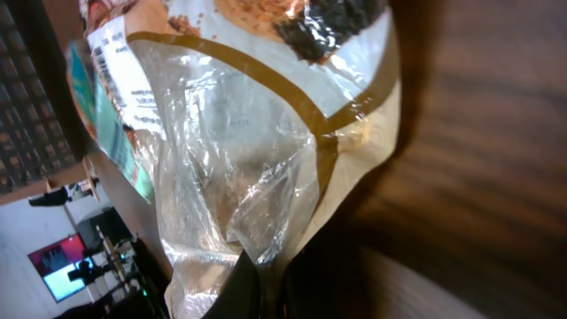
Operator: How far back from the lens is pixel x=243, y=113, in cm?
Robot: 9 cm.
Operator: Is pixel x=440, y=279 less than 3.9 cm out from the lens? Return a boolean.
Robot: False
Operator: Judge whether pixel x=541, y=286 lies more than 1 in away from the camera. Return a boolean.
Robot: True
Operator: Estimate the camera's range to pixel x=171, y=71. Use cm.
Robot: 10 cm.
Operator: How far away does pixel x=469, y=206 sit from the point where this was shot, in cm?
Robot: 6 cm.
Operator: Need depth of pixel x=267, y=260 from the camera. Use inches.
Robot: 3 in.
